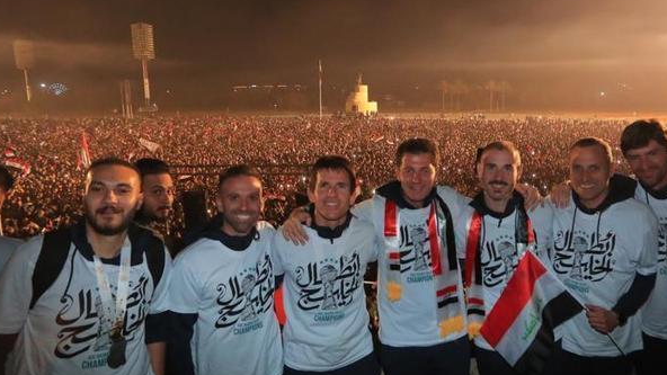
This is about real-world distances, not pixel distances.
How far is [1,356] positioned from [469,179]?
24700mm

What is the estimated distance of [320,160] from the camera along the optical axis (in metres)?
3.29

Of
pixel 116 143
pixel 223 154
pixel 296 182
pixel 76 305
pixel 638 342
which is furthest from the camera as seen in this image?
pixel 116 143

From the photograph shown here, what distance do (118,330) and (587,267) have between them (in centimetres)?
306

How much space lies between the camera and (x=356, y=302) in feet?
10.7

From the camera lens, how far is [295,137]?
4615 cm

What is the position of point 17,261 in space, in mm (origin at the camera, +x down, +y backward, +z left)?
(378, -2557, 1592)

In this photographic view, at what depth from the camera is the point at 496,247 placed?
3.29m

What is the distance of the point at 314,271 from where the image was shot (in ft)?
10.4

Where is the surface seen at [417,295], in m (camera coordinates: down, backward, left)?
(0.80, -3.33, -0.63)

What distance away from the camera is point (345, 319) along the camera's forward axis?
3.20 m

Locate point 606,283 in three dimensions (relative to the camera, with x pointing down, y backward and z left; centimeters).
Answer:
(69, -307, -197)

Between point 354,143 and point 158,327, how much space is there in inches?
1546

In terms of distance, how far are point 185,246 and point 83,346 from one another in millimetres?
791

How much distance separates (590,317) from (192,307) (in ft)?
8.77

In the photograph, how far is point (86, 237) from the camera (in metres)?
2.72

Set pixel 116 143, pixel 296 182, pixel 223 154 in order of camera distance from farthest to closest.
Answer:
pixel 116 143 > pixel 223 154 > pixel 296 182

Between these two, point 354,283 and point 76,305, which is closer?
point 76,305

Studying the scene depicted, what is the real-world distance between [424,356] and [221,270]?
61.5 inches

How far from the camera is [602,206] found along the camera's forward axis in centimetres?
310

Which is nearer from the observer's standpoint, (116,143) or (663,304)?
(663,304)

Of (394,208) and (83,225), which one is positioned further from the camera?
(394,208)

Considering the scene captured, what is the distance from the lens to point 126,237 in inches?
112
